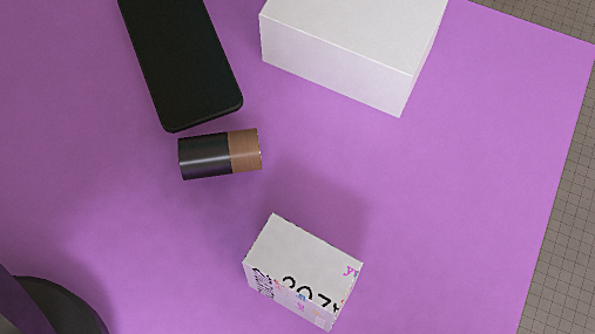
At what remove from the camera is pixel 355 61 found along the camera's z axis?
51.2 centimetres

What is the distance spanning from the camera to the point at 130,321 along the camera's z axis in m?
0.505

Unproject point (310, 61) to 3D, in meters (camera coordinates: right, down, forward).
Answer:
(0.010, -0.084, 0.543)

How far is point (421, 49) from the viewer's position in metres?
0.503

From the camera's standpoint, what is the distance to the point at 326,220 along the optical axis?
1.744ft

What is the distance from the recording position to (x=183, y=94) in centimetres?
56.0

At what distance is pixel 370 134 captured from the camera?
21.94 inches

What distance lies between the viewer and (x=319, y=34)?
0.507 m

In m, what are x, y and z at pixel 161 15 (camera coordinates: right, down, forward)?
(-0.117, -0.130, 0.587)

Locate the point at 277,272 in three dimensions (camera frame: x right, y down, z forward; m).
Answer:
(-0.012, 0.066, 0.437)

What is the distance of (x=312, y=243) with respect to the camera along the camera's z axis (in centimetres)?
44.3

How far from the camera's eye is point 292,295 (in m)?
0.448
